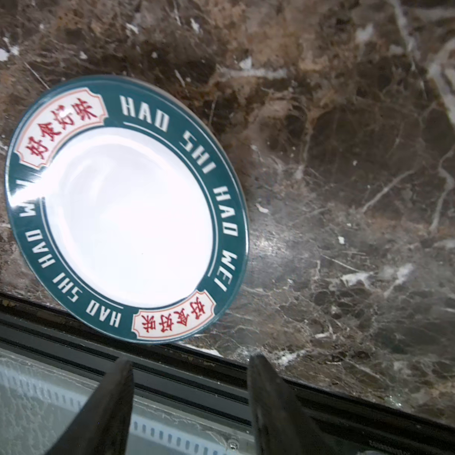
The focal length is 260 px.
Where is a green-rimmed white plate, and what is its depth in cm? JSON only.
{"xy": [127, 214], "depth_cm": 18.9}
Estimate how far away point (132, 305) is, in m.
0.213
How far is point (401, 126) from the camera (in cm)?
14.5
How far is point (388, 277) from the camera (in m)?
0.177
